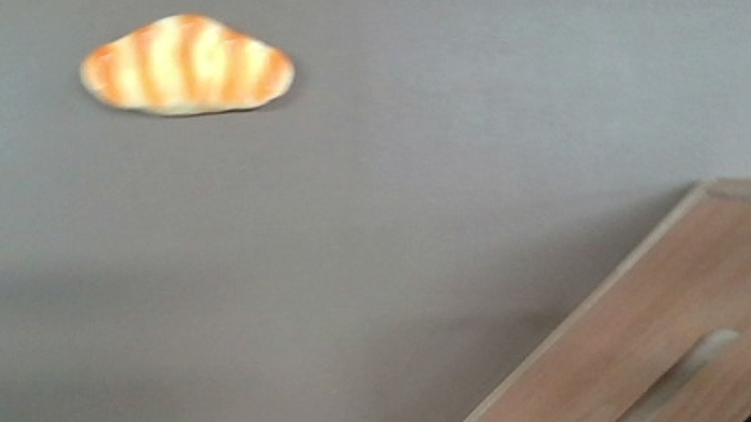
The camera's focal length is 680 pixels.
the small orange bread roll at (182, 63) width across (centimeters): 6.4
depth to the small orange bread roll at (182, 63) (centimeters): 44.3
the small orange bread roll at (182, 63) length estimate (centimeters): 13.6
